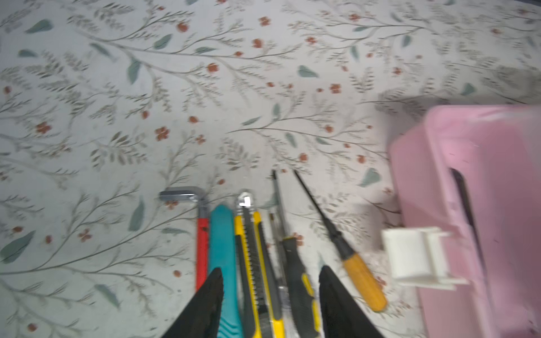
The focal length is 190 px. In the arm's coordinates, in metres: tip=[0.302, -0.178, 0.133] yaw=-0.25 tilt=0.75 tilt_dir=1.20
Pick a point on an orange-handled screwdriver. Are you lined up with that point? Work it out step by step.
Orange-handled screwdriver: at (363, 281)
Going straight down, the gripper lands at: (257, 252)
Error right in the image: about 0.108 m
Error up in the image: about -0.027 m
Image right, in the arm's axes = (cos(yaw), sin(yaw)) = (cos(-0.25), sin(-0.25)) = (0.969, -0.247)
Image up, in the arm's axes = (-sin(yaw), cos(yaw)) = (0.247, 0.969)
Move = error right * image right + error up * image up = 0.108 * (0.969, -0.247) + (-0.027) * (0.247, 0.969) = (0.098, -0.053) m
Target = tip + move = (0.302, -0.178) + (0.098, -0.053) = (0.400, -0.231) m
Distance to move = sqrt(0.098^2 + (-0.053)^2) = 0.111 m
Lined up (within 0.02 m)? 0.111 >= 0.02, so no
